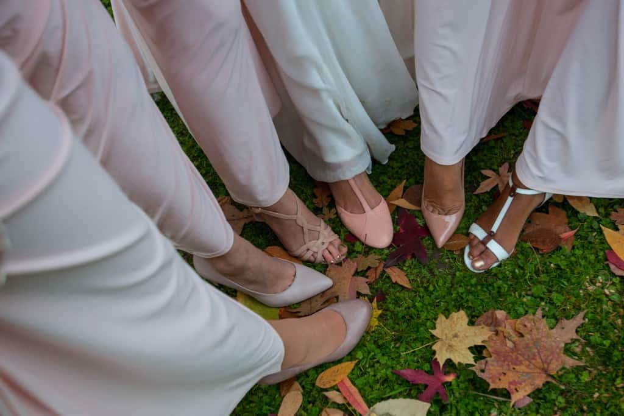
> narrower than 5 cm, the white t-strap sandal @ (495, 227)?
nope
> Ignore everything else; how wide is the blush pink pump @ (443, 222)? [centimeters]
I'd say 7.6 cm.
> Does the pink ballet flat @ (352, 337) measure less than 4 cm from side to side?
nope
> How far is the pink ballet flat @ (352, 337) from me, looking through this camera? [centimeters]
Estimated at 107.5 cm.
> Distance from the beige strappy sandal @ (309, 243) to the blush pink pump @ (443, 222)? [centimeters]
About 25.3 cm, straight-line.
